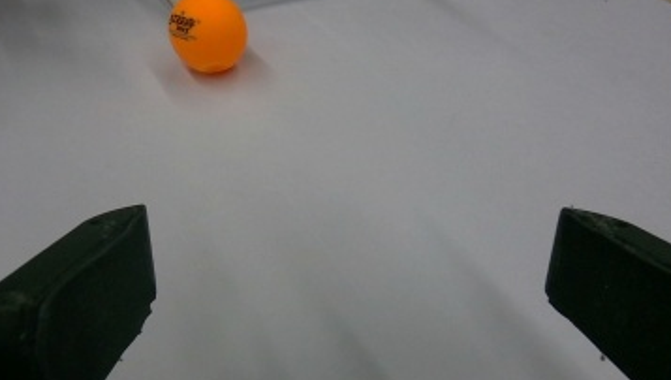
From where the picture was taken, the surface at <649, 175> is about 20.9 cm away.
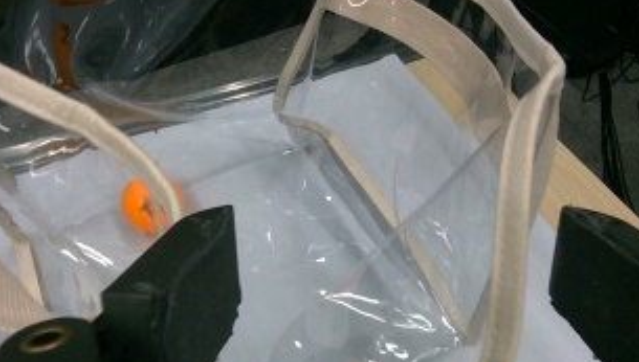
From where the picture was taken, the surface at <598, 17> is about 132.4 cm away.
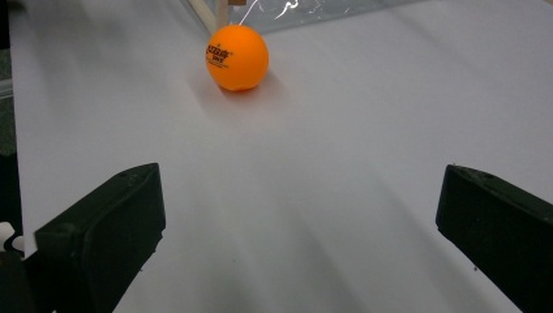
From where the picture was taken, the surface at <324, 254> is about 13.3 cm away.
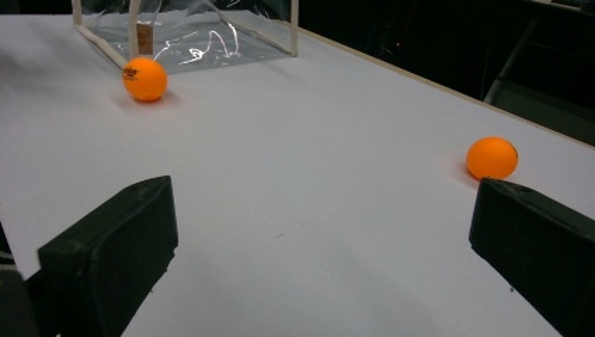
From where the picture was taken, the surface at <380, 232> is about 21.1 cm away.
